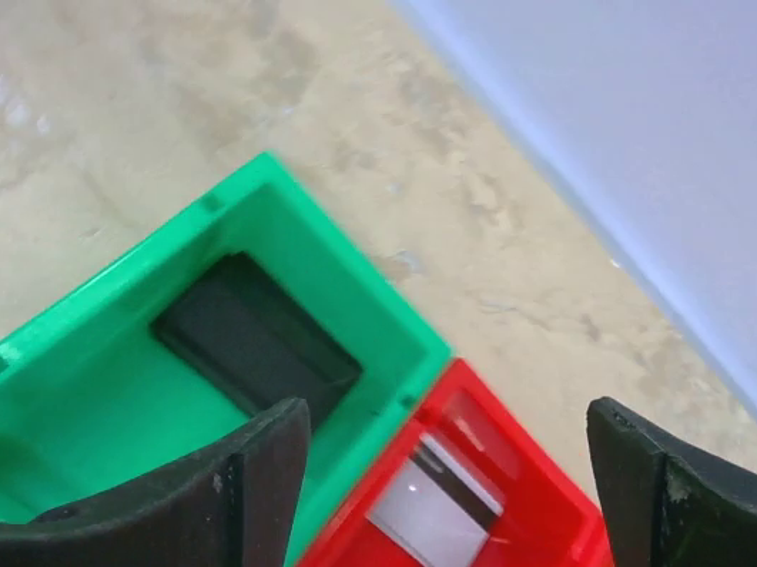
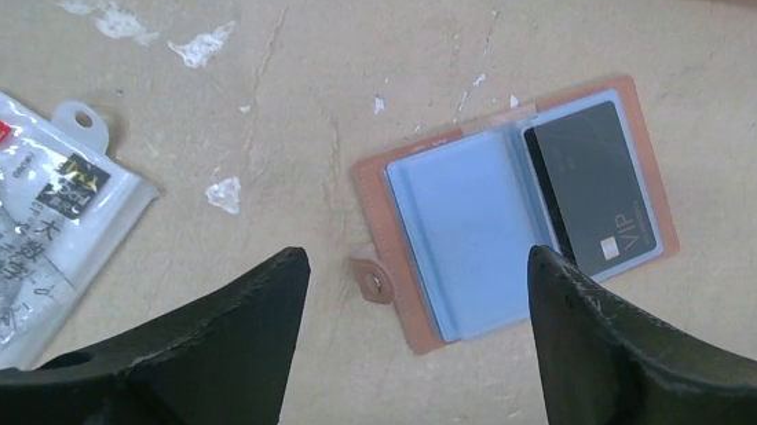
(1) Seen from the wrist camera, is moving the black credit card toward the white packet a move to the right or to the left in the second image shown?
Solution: Left.
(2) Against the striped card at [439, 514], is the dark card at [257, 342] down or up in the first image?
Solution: Up.
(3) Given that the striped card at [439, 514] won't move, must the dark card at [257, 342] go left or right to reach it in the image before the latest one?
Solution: Right.
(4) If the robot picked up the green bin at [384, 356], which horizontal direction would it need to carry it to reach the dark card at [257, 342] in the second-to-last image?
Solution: Left.
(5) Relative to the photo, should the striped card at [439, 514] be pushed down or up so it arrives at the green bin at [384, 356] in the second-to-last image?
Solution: Up.
